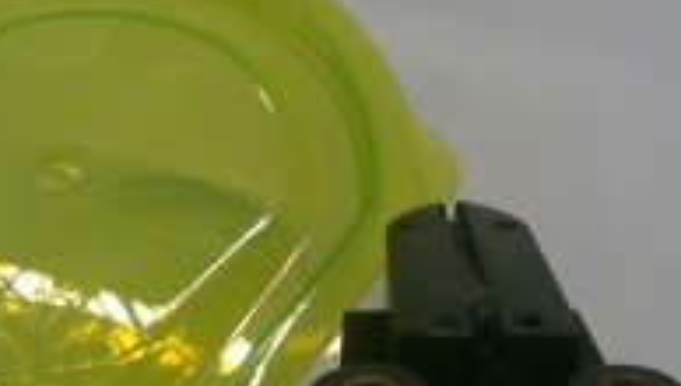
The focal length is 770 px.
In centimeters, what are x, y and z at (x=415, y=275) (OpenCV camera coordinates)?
(0.9, 1.0, 9.0)

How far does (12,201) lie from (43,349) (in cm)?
3.8

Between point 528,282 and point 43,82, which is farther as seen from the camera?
point 43,82

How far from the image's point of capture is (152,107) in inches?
7.38

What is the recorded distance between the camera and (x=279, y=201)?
176mm

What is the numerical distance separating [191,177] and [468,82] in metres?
0.079

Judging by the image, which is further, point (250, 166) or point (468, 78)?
point (468, 78)

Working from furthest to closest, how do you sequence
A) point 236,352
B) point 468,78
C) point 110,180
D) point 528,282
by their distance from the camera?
point 468,78 → point 110,180 → point 236,352 → point 528,282

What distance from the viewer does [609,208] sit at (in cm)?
18.7

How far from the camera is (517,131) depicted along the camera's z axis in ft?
0.655

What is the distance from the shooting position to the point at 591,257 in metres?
0.180

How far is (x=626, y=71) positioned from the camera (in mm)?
209

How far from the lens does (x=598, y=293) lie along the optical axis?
17.6cm

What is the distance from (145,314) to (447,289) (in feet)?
0.309

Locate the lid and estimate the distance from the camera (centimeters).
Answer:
[26,208], 17.5 centimeters

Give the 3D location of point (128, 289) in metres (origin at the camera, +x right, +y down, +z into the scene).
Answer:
(-0.045, 0.021, 0.166)

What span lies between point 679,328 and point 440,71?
91mm

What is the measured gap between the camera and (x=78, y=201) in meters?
0.177
